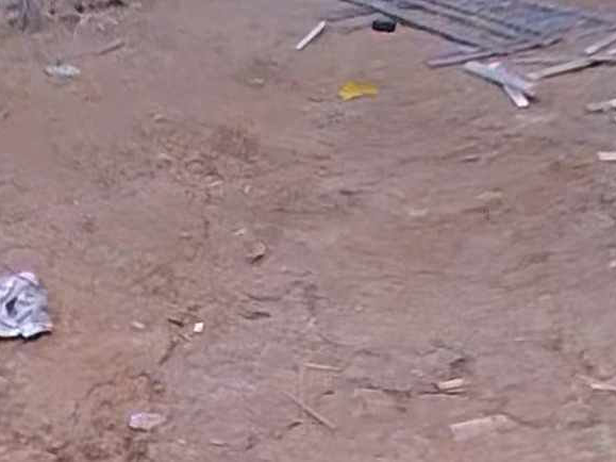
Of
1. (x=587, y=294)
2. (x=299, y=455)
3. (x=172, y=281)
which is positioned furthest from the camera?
(x=172, y=281)

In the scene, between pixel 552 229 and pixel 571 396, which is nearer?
pixel 571 396

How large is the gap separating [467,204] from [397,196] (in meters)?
0.15

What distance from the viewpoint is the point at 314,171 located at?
167.3 centimetres

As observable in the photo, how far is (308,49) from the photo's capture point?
6.589ft

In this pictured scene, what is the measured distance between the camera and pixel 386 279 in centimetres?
134.0

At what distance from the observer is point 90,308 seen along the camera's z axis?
132.0cm

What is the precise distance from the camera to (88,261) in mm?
1449

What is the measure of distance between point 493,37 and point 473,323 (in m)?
1.18

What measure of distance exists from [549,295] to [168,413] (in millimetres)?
645

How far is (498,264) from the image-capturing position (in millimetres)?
1322

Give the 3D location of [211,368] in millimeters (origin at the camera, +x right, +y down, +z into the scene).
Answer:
(-155, 221, 1169)

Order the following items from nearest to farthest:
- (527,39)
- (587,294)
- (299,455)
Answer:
(299,455) < (587,294) < (527,39)

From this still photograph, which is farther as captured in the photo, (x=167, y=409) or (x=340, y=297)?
(x=340, y=297)

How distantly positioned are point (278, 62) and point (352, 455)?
1.55 m

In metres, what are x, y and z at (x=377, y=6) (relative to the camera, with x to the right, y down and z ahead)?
(0.226, -0.733, 2.413)

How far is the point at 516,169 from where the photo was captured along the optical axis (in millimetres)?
1613

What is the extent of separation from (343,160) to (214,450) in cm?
87.2

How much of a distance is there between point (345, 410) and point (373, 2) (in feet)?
5.53

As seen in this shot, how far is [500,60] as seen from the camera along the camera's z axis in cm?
208.9

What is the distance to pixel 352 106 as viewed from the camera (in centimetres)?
192.2

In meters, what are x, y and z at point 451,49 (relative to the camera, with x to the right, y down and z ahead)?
(0.410, -0.519, 2.120)

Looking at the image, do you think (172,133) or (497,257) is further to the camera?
(172,133)
